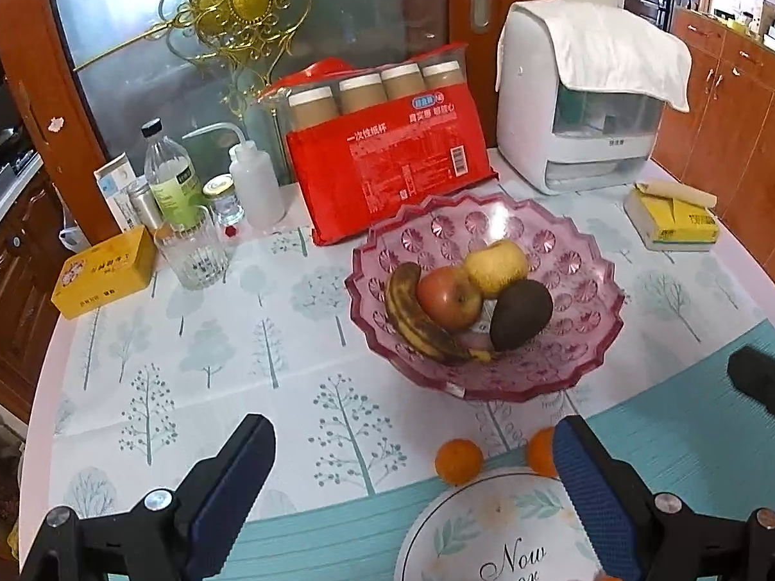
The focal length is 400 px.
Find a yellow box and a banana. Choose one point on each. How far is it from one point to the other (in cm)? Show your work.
Yellow box: pixel (113, 269), depth ~ 45.2 cm
Banana: pixel (423, 335), depth ~ 35.1 cm
Gap in the image plane ~ 44.8 cm
Depth gap = 45.2 - 35.1 = 10.1 cm
Distance = sqrt(gap in the image plane**2 + depth gap**2) = sqrt(44.8**2 + 10.1**2) = 45.9 cm
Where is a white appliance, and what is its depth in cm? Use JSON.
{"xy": [566, 138], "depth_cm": 47.4}
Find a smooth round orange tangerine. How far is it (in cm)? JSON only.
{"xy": [459, 457], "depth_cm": 30.5}
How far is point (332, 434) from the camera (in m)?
0.354
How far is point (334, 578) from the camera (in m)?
0.271
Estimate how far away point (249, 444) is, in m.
0.096
